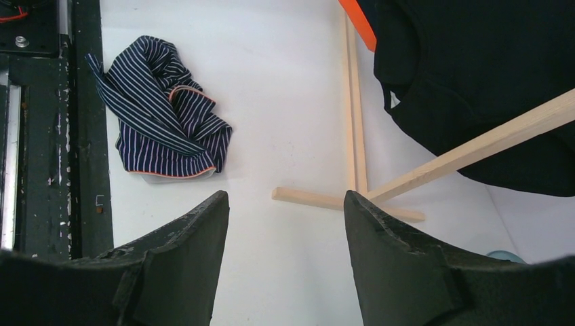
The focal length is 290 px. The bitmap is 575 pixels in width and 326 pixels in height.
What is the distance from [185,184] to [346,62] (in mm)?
405

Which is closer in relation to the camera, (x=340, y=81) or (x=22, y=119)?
(x=22, y=119)

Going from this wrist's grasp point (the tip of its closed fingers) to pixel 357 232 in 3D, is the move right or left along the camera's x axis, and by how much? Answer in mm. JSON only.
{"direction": "right", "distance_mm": 30}

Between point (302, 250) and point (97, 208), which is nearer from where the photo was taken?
point (97, 208)

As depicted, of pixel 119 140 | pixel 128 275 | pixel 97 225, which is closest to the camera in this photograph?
pixel 128 275

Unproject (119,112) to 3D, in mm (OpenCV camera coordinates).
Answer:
(-217, -64, 369)

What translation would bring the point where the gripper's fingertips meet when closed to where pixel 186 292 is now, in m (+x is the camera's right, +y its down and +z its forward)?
(-0.029, 0.022, -0.063)

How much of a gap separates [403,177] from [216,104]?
29.5 cm

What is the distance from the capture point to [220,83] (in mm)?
477

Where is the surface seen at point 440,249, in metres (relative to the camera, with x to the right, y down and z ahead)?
(0.040, 0.023, 0.077)

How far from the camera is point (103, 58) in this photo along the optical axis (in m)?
0.42

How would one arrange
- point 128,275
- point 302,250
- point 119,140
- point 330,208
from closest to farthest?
1. point 128,275
2. point 119,140
3. point 302,250
4. point 330,208

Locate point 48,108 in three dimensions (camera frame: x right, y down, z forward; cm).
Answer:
(-30.6, -6.9, 36.6)

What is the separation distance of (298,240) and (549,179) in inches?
11.98

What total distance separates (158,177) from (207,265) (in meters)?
0.31

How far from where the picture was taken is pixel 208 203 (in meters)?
0.12

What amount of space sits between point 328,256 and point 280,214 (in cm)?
9.4

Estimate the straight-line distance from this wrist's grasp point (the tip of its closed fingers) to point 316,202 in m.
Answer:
0.30

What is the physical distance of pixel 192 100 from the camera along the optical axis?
423mm

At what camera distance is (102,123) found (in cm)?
38.9

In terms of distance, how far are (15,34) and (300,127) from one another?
0.41m

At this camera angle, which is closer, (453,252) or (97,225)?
(453,252)

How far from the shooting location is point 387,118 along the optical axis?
0.60 m

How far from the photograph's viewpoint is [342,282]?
425 millimetres

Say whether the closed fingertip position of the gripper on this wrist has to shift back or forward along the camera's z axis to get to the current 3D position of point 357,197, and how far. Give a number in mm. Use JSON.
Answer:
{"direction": "back", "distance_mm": 19}

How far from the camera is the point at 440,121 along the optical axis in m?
0.31

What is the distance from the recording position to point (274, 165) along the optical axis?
0.46 metres
